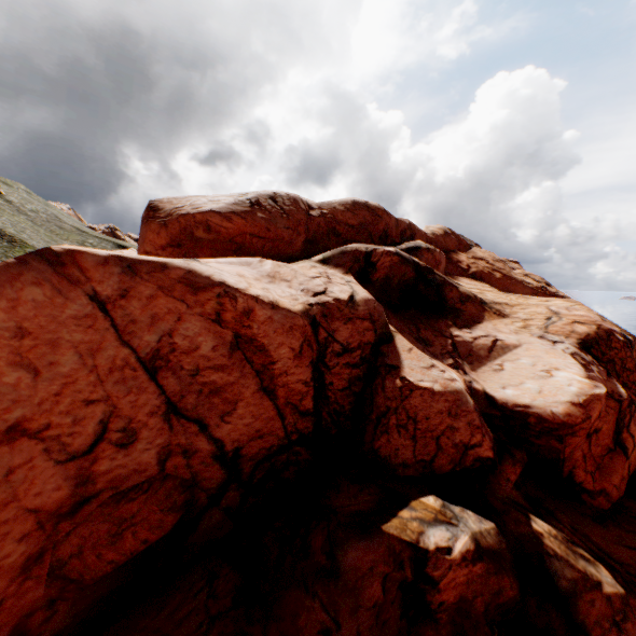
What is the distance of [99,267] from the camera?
38.3ft

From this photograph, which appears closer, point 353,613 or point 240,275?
point 353,613

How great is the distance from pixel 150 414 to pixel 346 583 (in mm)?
8545

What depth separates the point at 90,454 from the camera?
10608 mm

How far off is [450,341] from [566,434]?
6.56m

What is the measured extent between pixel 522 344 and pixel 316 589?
16.1 meters

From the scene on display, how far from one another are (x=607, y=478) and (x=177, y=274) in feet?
70.1

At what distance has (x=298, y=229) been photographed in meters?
25.2

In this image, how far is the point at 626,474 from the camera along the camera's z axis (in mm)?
17239

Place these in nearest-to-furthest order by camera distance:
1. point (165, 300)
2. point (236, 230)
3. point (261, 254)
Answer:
point (165, 300) → point (236, 230) → point (261, 254)

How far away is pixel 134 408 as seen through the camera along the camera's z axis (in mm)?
11607

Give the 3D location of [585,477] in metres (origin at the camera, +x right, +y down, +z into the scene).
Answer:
(12.05, 7.15, 15.73)

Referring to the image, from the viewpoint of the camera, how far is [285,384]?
1481 centimetres

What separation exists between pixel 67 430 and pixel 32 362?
2.26 meters

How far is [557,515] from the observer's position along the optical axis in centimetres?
1441

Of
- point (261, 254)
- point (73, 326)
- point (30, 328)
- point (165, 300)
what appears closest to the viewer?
point (30, 328)

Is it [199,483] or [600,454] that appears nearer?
[199,483]

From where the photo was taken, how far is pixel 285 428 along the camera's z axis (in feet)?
49.7

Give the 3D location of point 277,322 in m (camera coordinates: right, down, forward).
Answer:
(-1.69, 0.19, 14.32)

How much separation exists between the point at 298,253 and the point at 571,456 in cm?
1968

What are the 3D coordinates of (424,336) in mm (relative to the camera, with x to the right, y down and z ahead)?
(5804, 1017, 19001)

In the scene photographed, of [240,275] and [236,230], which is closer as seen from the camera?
[240,275]

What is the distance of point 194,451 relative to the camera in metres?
13.1
